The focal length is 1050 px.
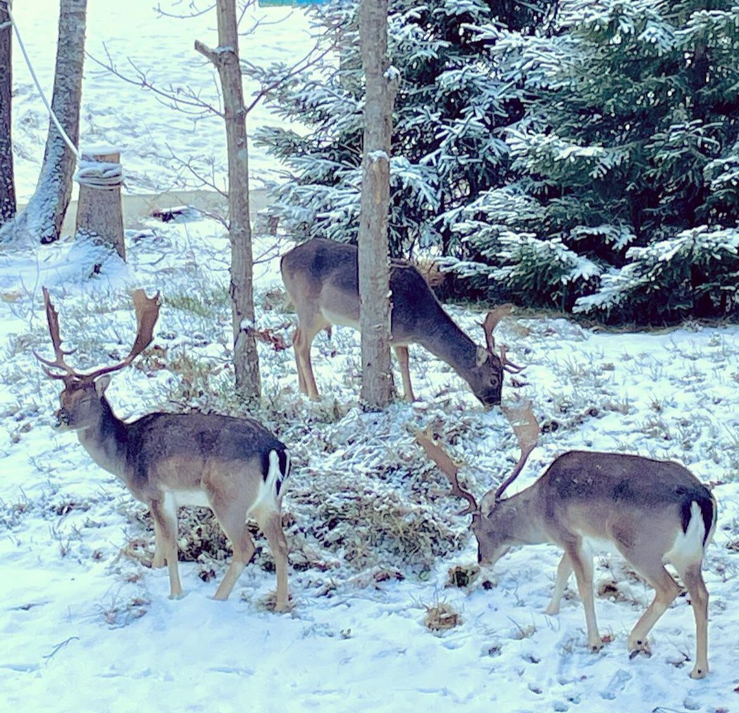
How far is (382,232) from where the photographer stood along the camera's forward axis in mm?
6652

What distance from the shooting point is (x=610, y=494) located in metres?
4.43

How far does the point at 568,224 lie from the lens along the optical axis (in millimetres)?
9320

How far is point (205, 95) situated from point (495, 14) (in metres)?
14.9

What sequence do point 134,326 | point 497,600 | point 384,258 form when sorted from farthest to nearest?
1. point 134,326
2. point 384,258
3. point 497,600

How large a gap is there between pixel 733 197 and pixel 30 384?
5750mm

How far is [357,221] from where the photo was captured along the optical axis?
393 inches

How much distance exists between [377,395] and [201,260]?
5872mm

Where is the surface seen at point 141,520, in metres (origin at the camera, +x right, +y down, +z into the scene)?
(-1.24, 0.89, 5.74)

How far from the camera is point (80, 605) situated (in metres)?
4.98

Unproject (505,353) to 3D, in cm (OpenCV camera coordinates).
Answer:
(94, -2, 725)

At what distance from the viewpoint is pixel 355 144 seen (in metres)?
10.4

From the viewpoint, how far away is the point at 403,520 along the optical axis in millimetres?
5426

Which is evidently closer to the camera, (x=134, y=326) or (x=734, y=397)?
(x=734, y=397)

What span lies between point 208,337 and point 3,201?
4.72m

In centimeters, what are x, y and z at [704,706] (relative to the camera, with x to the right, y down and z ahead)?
(130, 136, 410)

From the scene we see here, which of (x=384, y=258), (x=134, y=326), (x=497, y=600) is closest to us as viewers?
(x=497, y=600)

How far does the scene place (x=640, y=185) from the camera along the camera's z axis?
29.9 feet

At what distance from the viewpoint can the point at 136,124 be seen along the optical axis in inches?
903

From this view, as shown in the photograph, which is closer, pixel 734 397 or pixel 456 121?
pixel 734 397

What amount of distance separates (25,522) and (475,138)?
241 inches

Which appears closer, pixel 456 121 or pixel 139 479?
pixel 139 479

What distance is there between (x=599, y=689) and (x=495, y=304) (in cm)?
613
